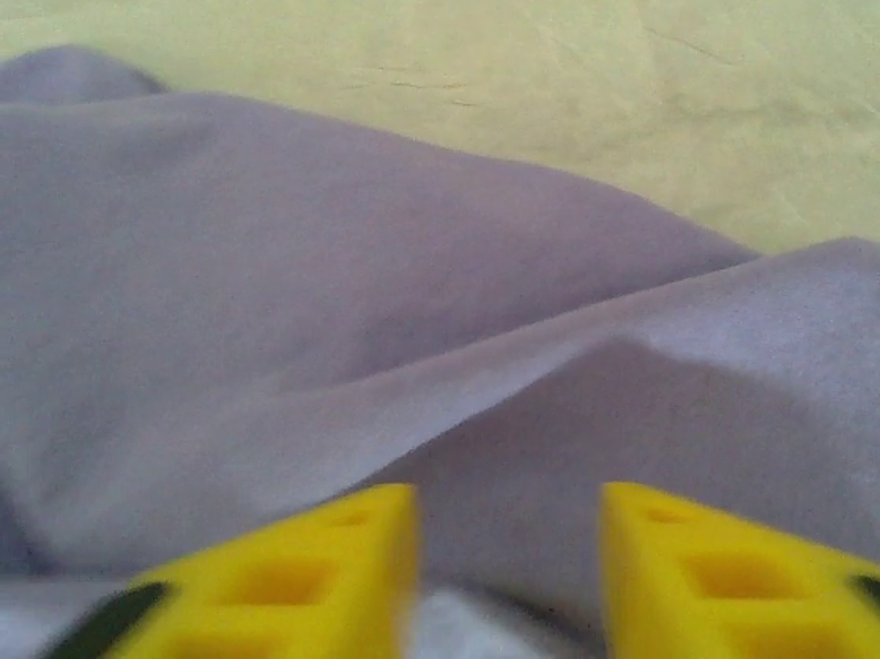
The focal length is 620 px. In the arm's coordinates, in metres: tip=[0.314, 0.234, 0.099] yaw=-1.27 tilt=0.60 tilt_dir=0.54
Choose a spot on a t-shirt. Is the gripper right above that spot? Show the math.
T-shirt: pixel (316, 265)
Where the gripper would land: (544, 456)
Offset right in the image ≈ -0.066 m
Offset up in the image ≈ 0.051 m
Image right, in the arm's axes = (cos(yaw), sin(yaw)) = (cos(-1.27), sin(-1.27)) = (0.296, -0.955)
Image up, in the arm's axes = (-sin(yaw), cos(yaw)) = (0.955, 0.296)
Move = offset right * image right + offset up * image up = -0.066 * (0.296, -0.955) + 0.051 * (0.955, 0.296) = (0.029, 0.078) m
Goal = tip + move = (0.314, 0.234) + (0.029, 0.078) = (0.343, 0.312) m
Distance to move = sqrt(0.029^2 + 0.078^2) = 0.083 m
Lined up (within 0.02 m)? 0.083 >= 0.02, so no
